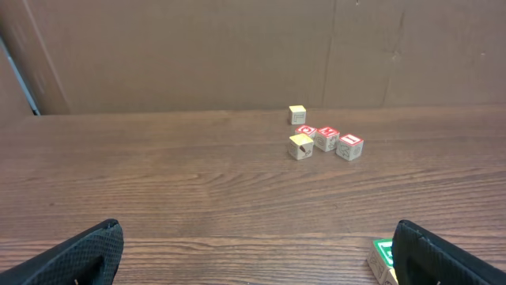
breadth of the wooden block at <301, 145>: 3.9 centimeters
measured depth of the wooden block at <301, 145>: 41.5 centimeters
